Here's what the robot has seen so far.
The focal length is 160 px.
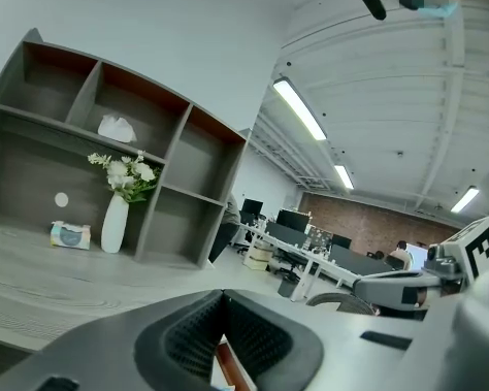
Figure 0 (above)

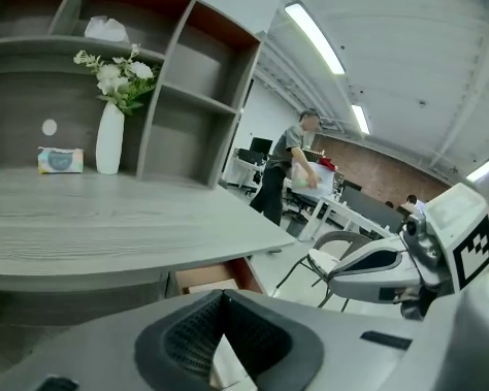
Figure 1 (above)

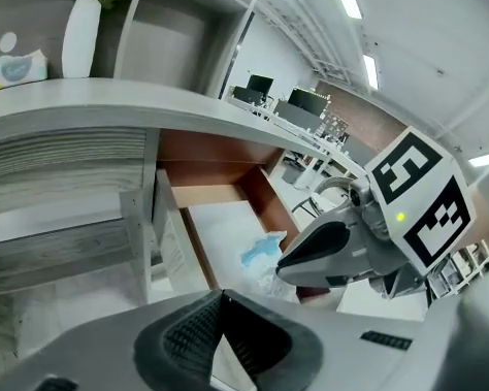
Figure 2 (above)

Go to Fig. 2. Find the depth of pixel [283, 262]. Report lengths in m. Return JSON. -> {"answer_m": 0.17}
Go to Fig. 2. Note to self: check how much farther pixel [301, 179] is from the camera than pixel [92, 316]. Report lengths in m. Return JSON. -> {"answer_m": 2.11}
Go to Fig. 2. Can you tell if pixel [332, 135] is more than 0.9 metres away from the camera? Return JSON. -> {"answer": true}
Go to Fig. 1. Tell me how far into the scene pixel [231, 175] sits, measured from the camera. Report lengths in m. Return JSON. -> {"answer_m": 4.03}
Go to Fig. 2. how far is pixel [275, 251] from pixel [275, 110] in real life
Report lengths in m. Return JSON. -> {"answer_m": 2.76}
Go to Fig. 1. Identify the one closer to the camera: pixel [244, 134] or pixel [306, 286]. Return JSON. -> {"answer": "pixel [306, 286]"}
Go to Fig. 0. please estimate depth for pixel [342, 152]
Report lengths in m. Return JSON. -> {"answer_m": 3.19}
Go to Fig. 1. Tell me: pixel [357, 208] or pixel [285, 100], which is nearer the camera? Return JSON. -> {"answer": "pixel [357, 208]"}
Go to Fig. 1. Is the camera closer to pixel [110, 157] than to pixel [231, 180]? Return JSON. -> {"answer": true}
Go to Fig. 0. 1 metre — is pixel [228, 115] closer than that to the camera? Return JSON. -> {"answer": true}
